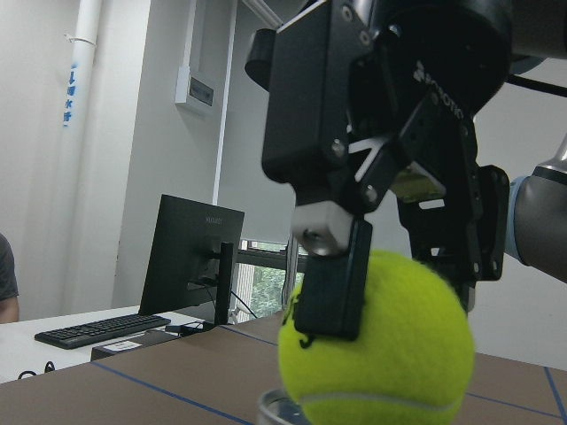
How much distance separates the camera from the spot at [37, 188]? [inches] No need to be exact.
roughly 100 inches

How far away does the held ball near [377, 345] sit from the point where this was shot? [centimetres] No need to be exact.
roughly 12 centimetres

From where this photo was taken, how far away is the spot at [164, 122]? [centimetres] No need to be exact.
roughly 262 centimetres

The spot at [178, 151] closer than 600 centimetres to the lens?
yes

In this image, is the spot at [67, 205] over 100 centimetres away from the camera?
yes

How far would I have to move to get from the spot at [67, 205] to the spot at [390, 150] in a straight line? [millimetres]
roughly 2675 millimetres

